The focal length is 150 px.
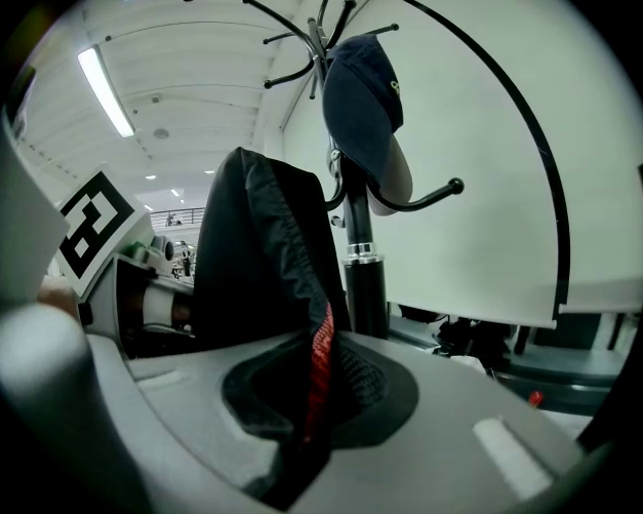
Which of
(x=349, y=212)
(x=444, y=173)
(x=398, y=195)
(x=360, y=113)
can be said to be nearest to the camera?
(x=360, y=113)

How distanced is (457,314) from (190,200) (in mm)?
8071

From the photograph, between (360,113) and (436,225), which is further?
(436,225)

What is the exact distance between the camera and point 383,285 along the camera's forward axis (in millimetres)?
175

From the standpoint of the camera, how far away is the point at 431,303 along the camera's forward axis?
0.433 m

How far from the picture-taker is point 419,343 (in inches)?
27.44

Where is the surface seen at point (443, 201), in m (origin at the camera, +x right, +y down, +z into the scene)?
(0.360, -0.162, 0.370)

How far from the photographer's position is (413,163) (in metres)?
0.426

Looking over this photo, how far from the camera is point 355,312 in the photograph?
0.581ft

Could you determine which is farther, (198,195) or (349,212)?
(198,195)

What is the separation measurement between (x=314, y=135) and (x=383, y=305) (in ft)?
4.197

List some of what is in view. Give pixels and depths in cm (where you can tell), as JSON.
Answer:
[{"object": "navy cap", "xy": [359, 105]}, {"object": "garment", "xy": [251, 247]}, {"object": "pole", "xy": [364, 288], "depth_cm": 17.1}]

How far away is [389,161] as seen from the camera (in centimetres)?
16.4

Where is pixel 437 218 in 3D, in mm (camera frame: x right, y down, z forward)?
(351, -117, 396)

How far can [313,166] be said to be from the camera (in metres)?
1.050

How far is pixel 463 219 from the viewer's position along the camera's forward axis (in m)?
0.329

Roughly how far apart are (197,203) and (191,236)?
158.3 centimetres

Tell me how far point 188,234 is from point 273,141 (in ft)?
23.365
